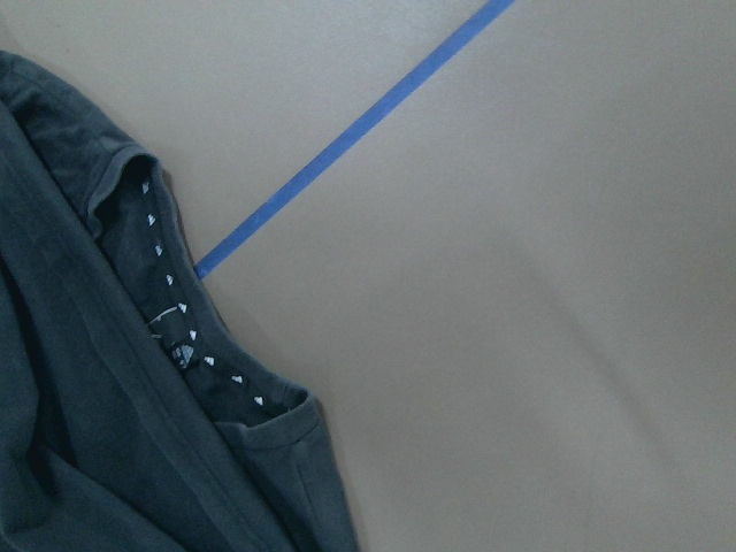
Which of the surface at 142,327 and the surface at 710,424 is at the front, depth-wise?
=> the surface at 710,424
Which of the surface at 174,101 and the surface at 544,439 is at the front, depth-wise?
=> the surface at 544,439
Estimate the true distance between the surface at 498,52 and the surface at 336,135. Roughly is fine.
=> around 0.10 m
